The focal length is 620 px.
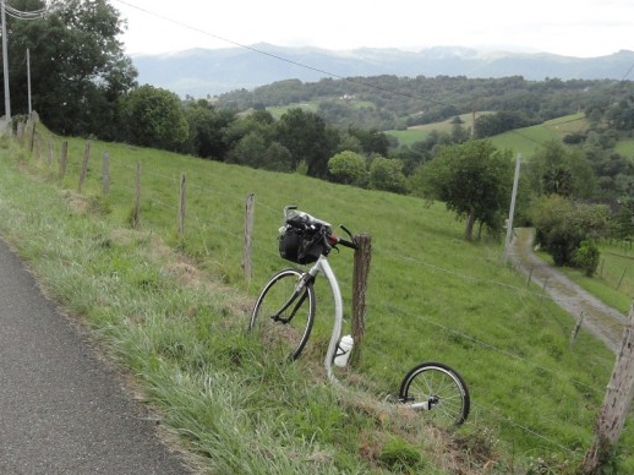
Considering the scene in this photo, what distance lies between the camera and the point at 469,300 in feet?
64.1

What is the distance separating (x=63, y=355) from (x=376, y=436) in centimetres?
283

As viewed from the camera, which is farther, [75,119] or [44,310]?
[75,119]

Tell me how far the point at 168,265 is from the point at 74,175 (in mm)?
13389

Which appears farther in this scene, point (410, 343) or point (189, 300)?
point (410, 343)

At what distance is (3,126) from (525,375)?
39.4 m

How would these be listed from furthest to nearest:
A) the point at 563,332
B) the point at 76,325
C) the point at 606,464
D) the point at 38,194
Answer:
the point at 563,332 > the point at 38,194 > the point at 76,325 > the point at 606,464

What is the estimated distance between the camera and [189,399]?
4.10 meters

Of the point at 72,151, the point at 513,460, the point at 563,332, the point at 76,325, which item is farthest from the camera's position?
the point at 72,151

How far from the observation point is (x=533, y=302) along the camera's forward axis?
73.9 feet

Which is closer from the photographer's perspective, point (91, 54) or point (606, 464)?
point (606, 464)

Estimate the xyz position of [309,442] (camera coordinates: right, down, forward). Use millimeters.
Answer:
(-49, 1242, 3745)

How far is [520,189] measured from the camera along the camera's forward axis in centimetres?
4283

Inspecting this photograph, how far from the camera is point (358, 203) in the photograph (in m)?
41.4

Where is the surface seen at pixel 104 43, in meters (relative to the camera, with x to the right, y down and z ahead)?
(-17.91, -16.35, 51.40)

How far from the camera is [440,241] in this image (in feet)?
116

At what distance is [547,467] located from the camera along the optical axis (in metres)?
3.77

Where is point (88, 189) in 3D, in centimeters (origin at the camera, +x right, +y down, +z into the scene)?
(-562, -119, 1501)

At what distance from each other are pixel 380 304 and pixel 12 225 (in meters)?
8.90

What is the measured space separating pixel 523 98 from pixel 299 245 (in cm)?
7100

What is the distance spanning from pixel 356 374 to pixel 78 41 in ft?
166

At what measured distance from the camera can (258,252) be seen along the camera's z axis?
17718 mm

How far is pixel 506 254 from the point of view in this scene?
118ft
